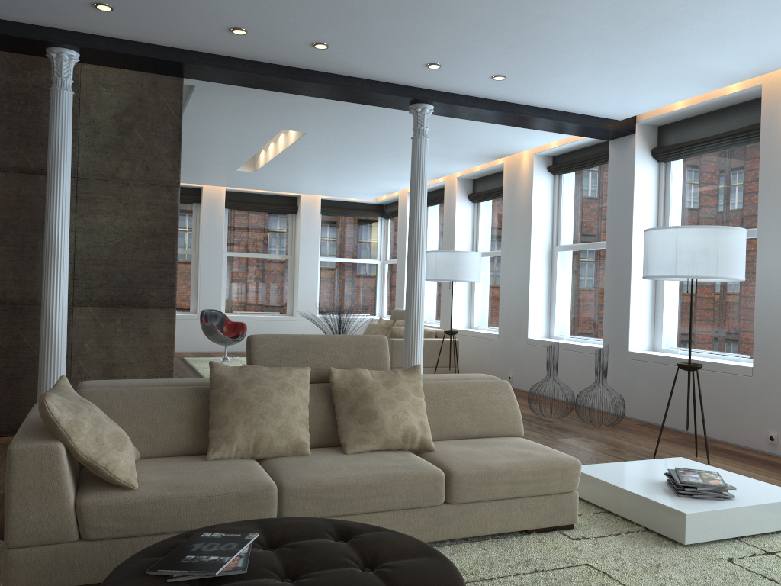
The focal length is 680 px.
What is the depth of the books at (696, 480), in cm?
361.0
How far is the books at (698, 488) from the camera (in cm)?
361.0
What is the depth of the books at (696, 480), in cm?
360.5
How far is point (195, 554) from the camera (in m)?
2.036
